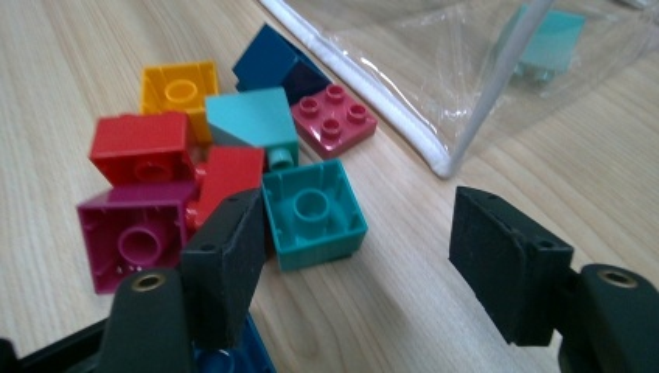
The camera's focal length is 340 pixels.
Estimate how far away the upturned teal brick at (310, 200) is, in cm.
12.8
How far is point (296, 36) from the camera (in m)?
0.203
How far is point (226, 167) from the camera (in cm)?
11.6
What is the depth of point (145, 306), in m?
0.057
